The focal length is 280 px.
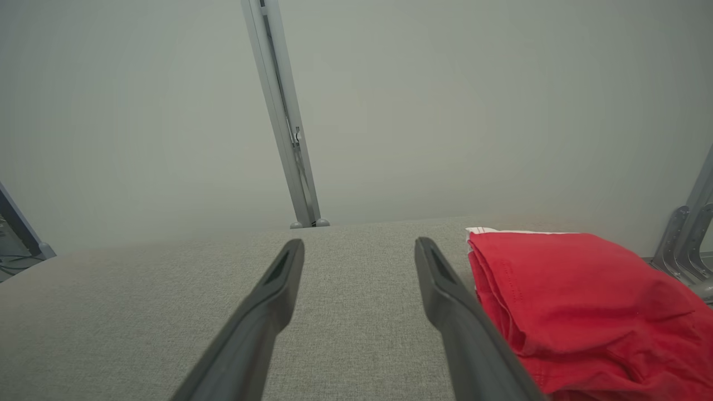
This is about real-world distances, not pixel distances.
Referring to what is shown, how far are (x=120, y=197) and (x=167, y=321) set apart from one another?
0.744 meters

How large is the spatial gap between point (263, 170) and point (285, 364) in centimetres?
59.5

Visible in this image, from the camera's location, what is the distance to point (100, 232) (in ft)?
2.924

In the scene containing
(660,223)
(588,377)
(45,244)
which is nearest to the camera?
(588,377)

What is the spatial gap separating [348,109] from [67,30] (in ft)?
2.319

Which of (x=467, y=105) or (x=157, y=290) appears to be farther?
(x=467, y=105)

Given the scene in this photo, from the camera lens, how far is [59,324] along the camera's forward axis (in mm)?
322

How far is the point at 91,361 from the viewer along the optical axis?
0.267m

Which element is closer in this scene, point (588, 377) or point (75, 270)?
point (588, 377)

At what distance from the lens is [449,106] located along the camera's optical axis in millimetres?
629

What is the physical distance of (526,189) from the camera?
2.289ft

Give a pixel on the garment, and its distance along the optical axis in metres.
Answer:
(579, 301), 0.184 metres

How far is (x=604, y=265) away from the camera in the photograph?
204mm

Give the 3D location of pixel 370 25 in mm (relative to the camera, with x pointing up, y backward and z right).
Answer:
(417, -574, 34)

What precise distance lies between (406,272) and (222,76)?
631mm

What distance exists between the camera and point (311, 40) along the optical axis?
0.598 m

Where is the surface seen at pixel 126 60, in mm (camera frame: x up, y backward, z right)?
(389, -639, -549)

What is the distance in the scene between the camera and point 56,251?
95.0 centimetres
